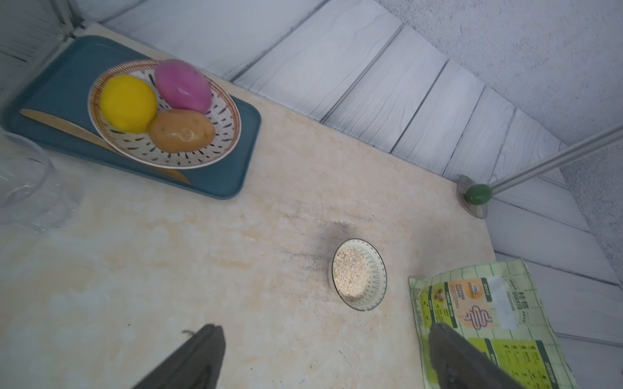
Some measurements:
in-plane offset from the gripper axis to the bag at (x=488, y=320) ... Right by 277 mm, then down by 228 mm
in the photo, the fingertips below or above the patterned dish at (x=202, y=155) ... Below
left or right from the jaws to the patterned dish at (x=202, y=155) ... Left
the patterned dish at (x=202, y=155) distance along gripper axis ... 290 mm
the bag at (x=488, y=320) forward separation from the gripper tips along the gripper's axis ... 174 mm
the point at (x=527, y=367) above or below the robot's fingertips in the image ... Below
